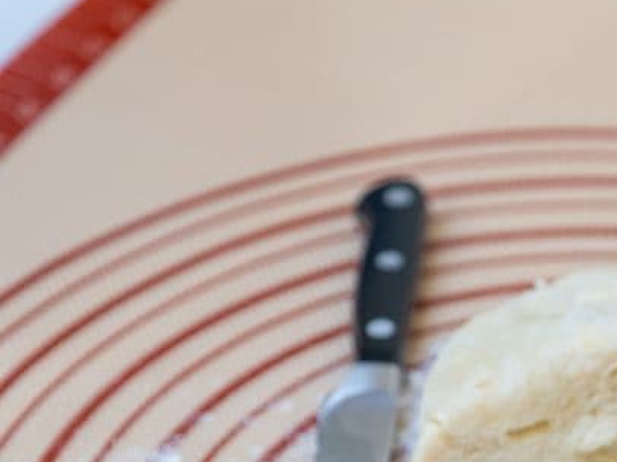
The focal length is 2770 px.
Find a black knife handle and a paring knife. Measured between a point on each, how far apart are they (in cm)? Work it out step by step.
Black knife handle: at (388, 268), depth ≈ 99.6 cm
Paring knife: at (367, 394), depth ≈ 94.9 cm
Offset in the image plane ≈ 4.9 cm
Depth offset = 99.6 - 94.9 = 4.7 cm
Total distance = √(offset in the image plane² + depth offset²) = √(4.9² + 4.7²) = 6.8 cm
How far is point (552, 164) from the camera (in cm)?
107.6
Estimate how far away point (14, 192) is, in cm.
105.2
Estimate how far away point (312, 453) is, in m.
0.944
